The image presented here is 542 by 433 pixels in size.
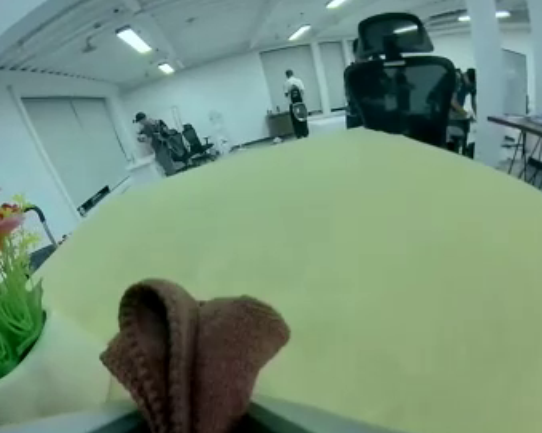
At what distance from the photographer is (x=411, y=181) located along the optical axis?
45.6cm

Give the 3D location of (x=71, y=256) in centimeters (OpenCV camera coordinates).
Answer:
(-44.0, 7.1, 41.7)

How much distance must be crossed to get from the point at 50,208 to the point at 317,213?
11.485ft

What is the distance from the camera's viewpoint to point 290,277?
26.4cm

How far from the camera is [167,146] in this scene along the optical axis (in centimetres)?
463.9

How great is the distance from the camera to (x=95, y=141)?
4146 mm

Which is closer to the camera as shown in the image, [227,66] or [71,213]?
[71,213]

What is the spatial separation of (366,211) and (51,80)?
4894 mm

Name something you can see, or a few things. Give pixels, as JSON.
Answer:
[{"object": "brown cloth", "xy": [194, 347]}, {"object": "pot", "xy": [48, 369]}]

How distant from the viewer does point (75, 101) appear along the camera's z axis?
3689mm

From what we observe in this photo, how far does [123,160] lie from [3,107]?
3.484 m

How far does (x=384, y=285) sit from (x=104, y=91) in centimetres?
652.4

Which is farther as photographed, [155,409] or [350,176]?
[350,176]

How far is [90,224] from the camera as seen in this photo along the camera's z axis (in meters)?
0.583

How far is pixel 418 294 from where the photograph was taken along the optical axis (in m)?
0.219

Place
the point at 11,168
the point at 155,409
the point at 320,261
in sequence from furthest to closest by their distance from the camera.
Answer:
the point at 11,168, the point at 320,261, the point at 155,409

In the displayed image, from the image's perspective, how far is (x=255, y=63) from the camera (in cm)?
611.5

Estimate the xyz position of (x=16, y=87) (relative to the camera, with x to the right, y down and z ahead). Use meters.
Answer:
(-3.136, -2.017, 2.056)
